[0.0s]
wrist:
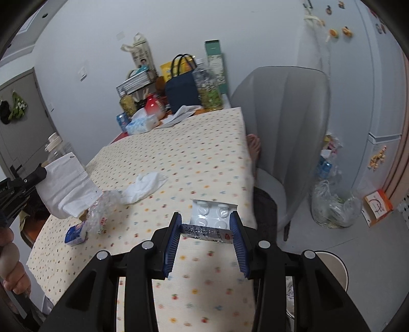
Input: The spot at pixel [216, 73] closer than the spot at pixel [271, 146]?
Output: No.
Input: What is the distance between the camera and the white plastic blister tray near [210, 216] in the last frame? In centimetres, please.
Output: 14.2
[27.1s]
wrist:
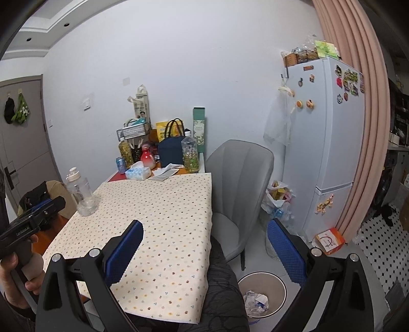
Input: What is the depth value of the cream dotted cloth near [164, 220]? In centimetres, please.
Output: 55.6
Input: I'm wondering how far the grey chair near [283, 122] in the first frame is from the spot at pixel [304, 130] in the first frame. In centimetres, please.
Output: 12.8
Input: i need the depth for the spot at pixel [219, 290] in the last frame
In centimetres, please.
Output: 33.9
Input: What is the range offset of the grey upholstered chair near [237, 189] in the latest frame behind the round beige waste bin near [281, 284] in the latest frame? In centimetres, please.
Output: 35.1
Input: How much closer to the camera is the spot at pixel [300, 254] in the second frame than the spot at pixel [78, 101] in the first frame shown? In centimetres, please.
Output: 92.5
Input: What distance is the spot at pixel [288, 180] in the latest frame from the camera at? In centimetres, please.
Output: 126.8
